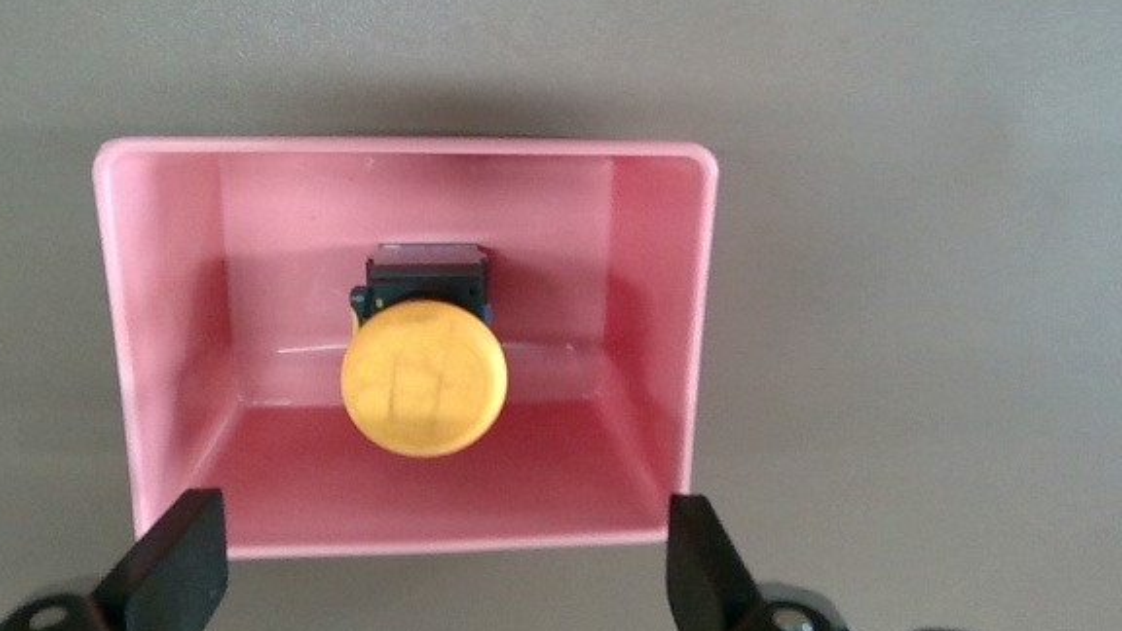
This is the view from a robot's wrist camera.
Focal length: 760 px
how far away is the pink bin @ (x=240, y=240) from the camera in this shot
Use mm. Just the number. 244
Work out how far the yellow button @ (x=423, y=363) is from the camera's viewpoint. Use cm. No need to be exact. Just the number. 17
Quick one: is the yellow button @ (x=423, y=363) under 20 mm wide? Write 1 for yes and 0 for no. 0
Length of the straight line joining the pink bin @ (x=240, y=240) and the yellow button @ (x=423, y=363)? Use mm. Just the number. 102
